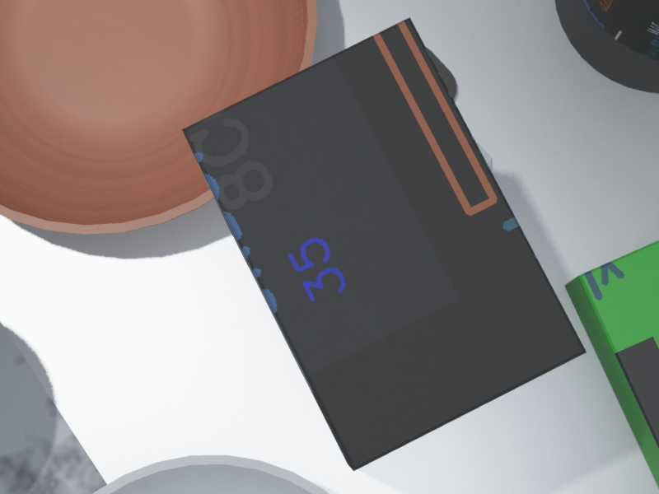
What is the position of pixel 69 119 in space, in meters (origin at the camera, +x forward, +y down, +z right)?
(0.529, -0.044, -0.090)

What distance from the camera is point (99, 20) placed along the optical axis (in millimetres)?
534

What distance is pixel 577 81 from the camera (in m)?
0.54

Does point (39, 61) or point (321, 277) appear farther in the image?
point (39, 61)

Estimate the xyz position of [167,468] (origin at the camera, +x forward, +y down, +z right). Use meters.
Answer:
(0.480, 0.070, -0.051)

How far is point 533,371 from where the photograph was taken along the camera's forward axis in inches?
14.26

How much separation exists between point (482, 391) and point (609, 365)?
156 millimetres

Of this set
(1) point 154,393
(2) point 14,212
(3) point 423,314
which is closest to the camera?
(3) point 423,314

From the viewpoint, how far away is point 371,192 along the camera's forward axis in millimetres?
368

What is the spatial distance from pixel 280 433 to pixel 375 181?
6.79 inches

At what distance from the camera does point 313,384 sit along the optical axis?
14.25 inches

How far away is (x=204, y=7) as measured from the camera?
1.753ft

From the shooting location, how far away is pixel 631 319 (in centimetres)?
49.1

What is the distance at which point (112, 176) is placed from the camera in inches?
20.54

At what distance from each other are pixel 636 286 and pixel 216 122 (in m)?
0.18

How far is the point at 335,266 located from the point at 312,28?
0.499 ft

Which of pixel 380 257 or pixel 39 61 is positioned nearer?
pixel 380 257
